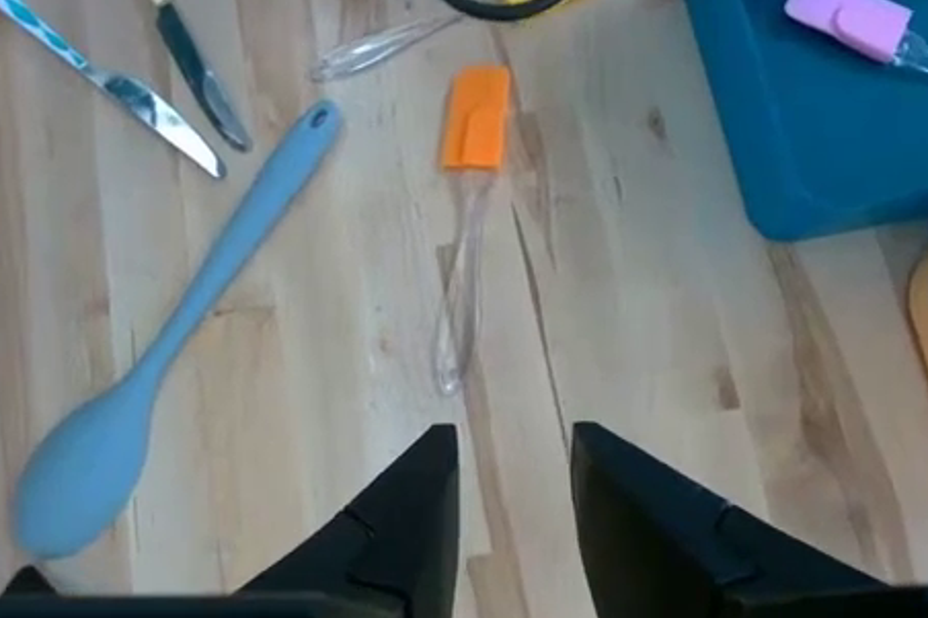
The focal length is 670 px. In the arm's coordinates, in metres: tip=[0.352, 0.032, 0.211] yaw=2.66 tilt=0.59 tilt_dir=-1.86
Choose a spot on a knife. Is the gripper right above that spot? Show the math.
Knife: pixel (126, 89)
Where the gripper would land: (542, 482)
Offset right in the image ≈ -0.229 m
Offset up in the image ≈ 0.216 m
Image right, in the arm's axes = (cos(yaw), sin(yaw)) = (cos(2.66), sin(2.66)) = (-0.886, 0.463)
Image up, in the arm's axes = (-sin(yaw), cos(yaw)) = (-0.463, -0.886)
Move = offset right · image right + offset up · image up = -0.229 · (-0.886, 0.463) + 0.216 · (-0.463, -0.886) = (0.103, -0.297) m
Target = tip + move = (0.352, 0.032) + (0.103, -0.297) = (0.455, -0.265) m
Length of the move = √(0.103² + (-0.297)²) = 0.314 m
Lined up (within 0.02 m)? 0.314 ≥ 0.02, so no
